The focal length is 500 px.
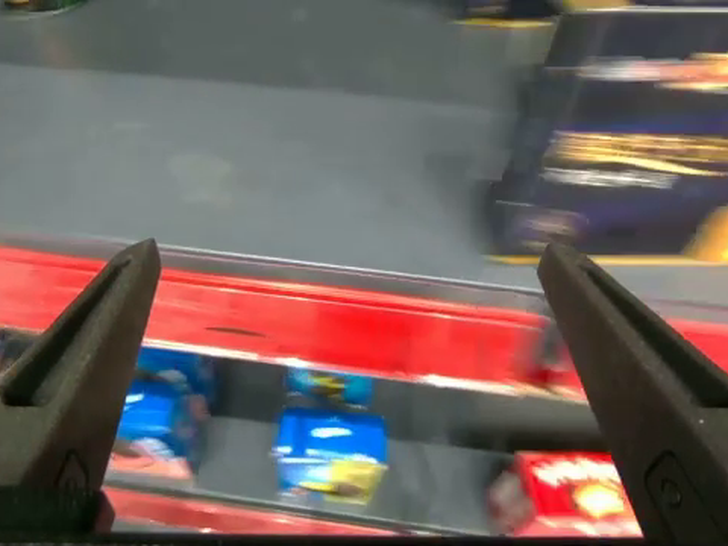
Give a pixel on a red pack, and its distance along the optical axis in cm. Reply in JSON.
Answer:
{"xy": [580, 493], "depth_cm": 45.4}

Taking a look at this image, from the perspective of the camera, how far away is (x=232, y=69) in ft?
1.00

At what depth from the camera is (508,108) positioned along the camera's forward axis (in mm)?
298

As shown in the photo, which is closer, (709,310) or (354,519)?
(709,310)

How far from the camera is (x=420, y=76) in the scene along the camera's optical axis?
31.6 centimetres

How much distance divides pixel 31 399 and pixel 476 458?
558 mm

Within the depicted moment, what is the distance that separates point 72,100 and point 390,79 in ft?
0.62

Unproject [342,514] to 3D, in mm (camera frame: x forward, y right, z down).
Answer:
(518, -24, 251)

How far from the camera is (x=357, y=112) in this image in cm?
28.4

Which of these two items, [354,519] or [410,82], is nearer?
[410,82]

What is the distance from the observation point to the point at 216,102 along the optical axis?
0.28 meters

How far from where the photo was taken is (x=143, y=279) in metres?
0.11

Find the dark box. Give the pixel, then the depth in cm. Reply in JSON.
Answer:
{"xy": [655, 167], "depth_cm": 18.2}

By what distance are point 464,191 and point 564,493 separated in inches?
13.15

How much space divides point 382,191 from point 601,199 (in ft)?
0.31

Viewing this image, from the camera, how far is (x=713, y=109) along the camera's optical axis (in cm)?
16.5

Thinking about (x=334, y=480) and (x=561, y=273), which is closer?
(x=561, y=273)

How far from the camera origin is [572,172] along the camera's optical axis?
182 millimetres

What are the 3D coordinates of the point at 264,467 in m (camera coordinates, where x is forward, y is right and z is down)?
(0.529, -0.108, 0.209)
